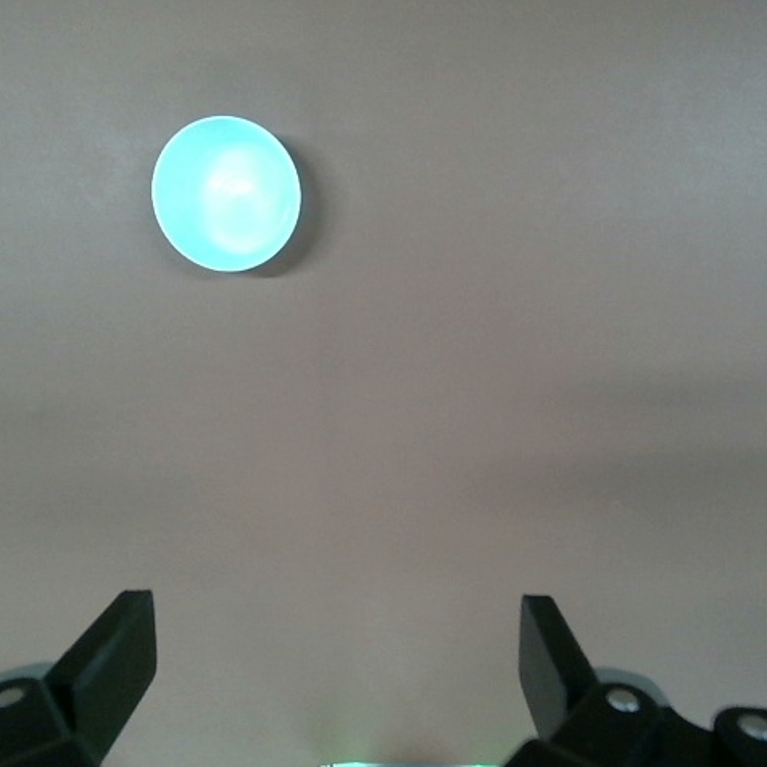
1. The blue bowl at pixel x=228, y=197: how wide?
12 centimetres
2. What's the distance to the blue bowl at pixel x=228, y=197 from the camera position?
54 centimetres
